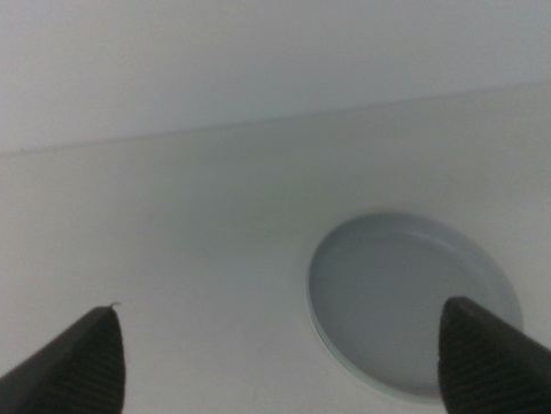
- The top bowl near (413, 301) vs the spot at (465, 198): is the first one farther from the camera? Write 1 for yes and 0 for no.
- 0
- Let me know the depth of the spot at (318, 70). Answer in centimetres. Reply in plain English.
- Maybe 60.8 centimetres.
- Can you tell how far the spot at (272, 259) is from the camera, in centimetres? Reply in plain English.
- The spot at (272, 259) sits about 50.7 centimetres away.
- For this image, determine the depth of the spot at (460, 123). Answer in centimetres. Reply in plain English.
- 67.3 centimetres, roughly.
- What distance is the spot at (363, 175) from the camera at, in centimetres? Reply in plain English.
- Somewhere near 59.7 centimetres.
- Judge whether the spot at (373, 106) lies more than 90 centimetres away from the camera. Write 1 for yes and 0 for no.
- 0
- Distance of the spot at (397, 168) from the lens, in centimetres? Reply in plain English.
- 60.9 centimetres.
